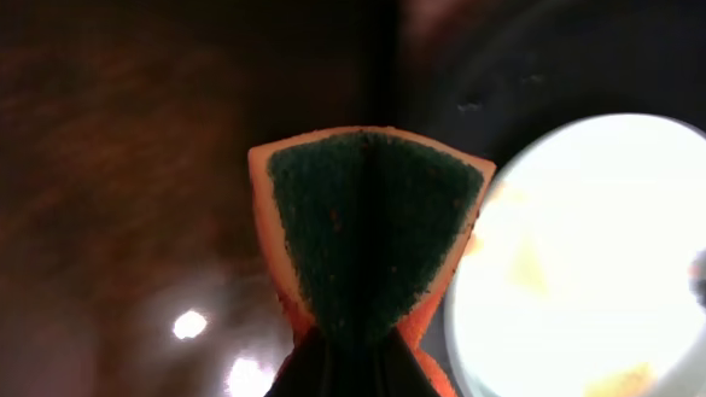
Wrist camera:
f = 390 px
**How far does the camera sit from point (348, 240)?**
From where the picture was taken, point (348, 240) is about 8.1 cm away.

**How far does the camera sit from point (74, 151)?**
From where the picture was taken, point (74, 151) is about 16.2 cm away.

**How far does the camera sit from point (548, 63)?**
From where the picture was taken, point (548, 63) is about 20.1 cm away.

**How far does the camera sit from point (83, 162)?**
From where the picture was taken, point (83, 162) is about 16.3 cm away.

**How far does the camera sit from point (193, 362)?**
From where the picture was taken, point (193, 362) is about 18.2 cm away.

